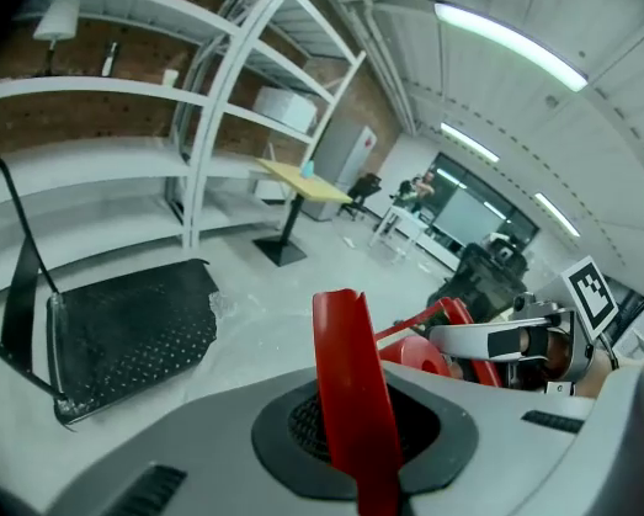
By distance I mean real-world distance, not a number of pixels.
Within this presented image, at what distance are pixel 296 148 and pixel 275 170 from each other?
4.675 feet

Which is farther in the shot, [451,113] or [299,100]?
[451,113]

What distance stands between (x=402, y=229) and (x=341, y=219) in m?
2.065

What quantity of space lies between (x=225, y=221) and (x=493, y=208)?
6162 mm

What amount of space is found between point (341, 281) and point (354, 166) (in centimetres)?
182.3

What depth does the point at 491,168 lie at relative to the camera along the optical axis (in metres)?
3.417

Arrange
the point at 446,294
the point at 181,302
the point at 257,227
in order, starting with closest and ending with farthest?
the point at 181,302
the point at 446,294
the point at 257,227

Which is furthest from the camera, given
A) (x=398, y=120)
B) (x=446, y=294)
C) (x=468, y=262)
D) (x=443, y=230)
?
(x=443, y=230)

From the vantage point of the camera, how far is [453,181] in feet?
14.018

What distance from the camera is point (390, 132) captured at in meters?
4.025

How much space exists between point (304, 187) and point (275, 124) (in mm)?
602

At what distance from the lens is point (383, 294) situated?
199.8cm

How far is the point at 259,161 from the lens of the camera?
1.382 metres

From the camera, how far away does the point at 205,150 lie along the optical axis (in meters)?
1.032

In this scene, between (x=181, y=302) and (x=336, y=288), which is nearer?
(x=181, y=302)

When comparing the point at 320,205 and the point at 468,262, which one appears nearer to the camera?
the point at 468,262

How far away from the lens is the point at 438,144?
162.75 inches

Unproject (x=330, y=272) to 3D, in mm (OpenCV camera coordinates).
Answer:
(88, 153, 1929)

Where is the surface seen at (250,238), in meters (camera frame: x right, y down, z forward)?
(-0.709, -0.197, 1.829)

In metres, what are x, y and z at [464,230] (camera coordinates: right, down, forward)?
(4.066, -0.841, 4.404)

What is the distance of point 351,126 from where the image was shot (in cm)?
225.5

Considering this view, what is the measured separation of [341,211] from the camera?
13.375 feet

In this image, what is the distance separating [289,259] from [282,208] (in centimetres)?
127.5
